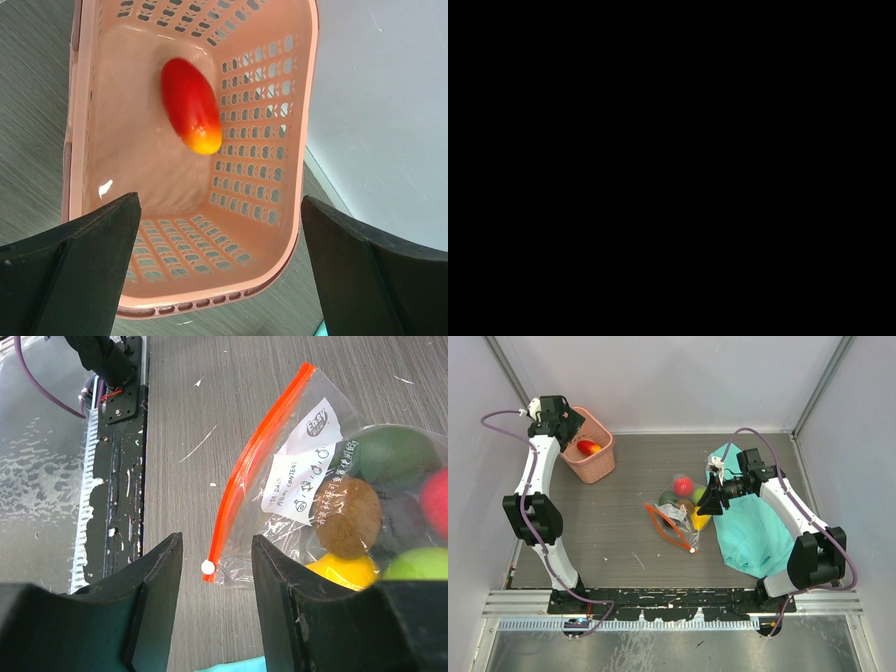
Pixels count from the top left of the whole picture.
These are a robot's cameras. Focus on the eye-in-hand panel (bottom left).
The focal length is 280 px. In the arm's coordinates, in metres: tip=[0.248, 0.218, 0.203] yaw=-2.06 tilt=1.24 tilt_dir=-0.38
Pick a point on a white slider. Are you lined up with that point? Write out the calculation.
White slider: pixel (208, 565)
Where the gripper would land if lowered straight down: (271, 575)
Error right in the image ~ -0.064 m
Error up in the image ~ 0.010 m
Image right, in the arm's axes = (cos(yaw), sin(yaw)) = (cos(-2.06), sin(-2.06)) = (-0.470, -0.883)
Image up, in the arm's axes = (-sin(yaw), cos(yaw)) = (0.883, -0.470)
Move = error right * image right + error up * image up = -0.064 * (-0.470, -0.883) + 0.010 * (0.883, -0.470) = (0.039, 0.052) m
Target = tip + move = (0.248, 0.218) + (0.039, 0.052) = (0.287, 0.270) m
Distance to move = sqrt(0.039**2 + 0.052**2) = 0.065 m
Lined up (within 0.02 m)? 0.065 >= 0.02, so no
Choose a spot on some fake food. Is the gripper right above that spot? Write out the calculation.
Fake food: pixel (346, 511)
Where the gripper would land if lowered straight down: (271, 575)
Error right in the image ~ 0.079 m
Error up in the image ~ 0.039 m
Image right, in the arm's axes = (cos(yaw), sin(yaw)) = (cos(-2.06), sin(-2.06)) = (-0.470, -0.883)
Image up, in the arm's axes = (-sin(yaw), cos(yaw)) = (0.883, -0.470)
Move = error right * image right + error up * image up = 0.079 * (-0.470, -0.883) + 0.039 * (0.883, -0.470) = (-0.003, -0.088) m
Target = tip + move = (0.248, 0.218) + (-0.003, -0.088) = (0.245, 0.130) m
Distance to move = sqrt((-0.003)**2 + (-0.088)**2) = 0.088 m
Lined up (within 0.02 m)? 0.088 >= 0.02, so no
